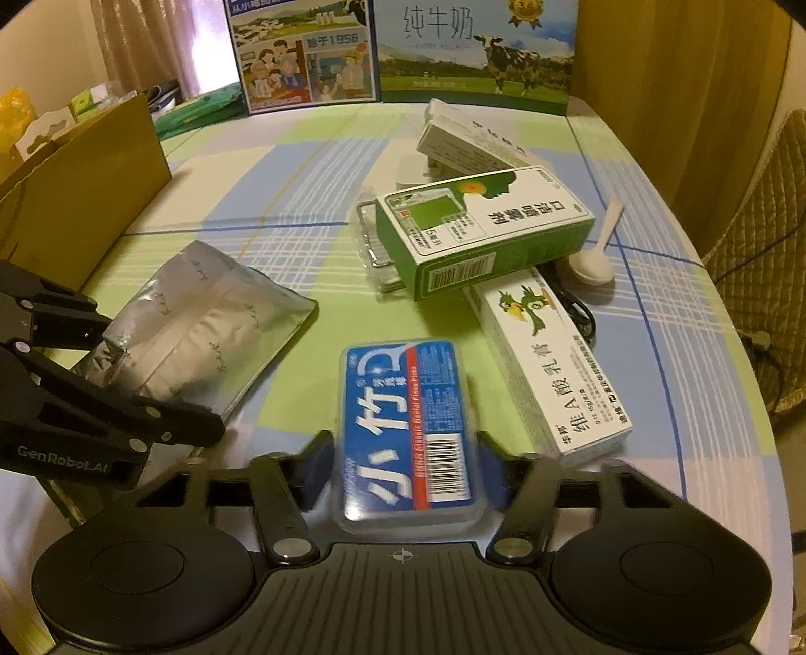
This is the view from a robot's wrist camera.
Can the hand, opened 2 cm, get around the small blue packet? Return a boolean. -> False
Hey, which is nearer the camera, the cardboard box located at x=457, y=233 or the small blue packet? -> The small blue packet.
